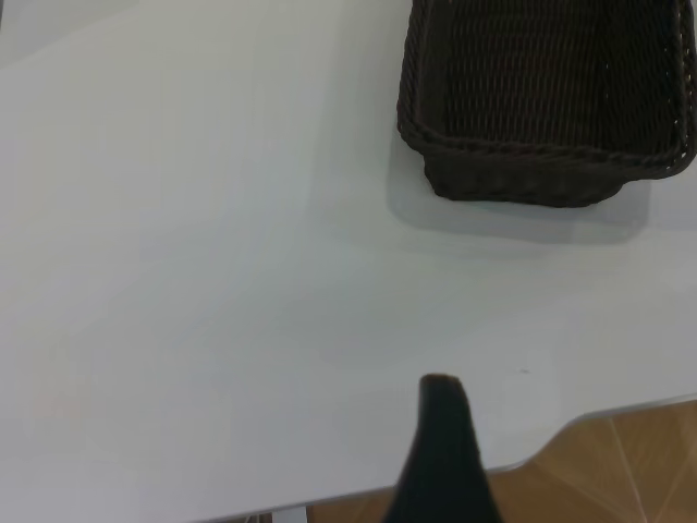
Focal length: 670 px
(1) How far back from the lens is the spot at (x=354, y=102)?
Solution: ~59.0 cm
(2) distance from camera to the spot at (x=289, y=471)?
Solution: ~45.4 cm
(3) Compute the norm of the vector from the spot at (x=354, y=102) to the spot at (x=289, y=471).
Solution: ~31.8 cm
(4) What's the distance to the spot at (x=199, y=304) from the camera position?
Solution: ~51.5 cm
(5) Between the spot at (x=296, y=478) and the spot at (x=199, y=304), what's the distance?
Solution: ~15.4 cm
